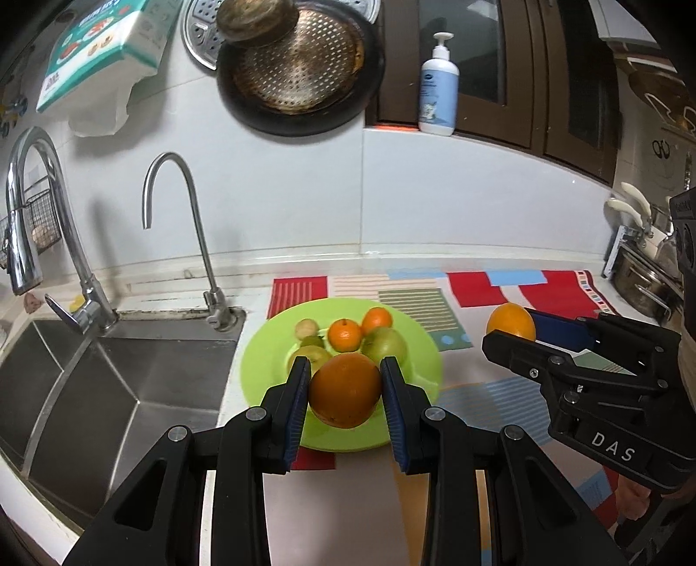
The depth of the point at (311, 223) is 409 mm.
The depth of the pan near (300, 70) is 238 mm.
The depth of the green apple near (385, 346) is 265 mm.
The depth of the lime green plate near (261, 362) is 285 mm.
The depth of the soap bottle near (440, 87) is 296 mm.
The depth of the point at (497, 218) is 424 mm.
